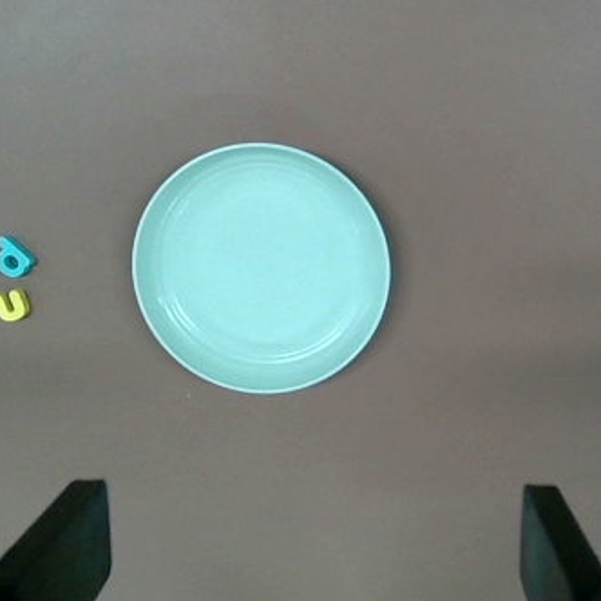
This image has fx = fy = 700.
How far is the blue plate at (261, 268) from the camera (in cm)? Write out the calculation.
True size ≈ 19.9 cm
Edges: (133, 267), (390, 267)
Apparent size = 390 - 133 = 257 px
Distance from the camera = focal length × true size / apparent size = 700 × 19.9 / 257 = 54.2 cm
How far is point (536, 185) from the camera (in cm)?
55.2
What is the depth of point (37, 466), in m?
0.60
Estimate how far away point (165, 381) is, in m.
0.59
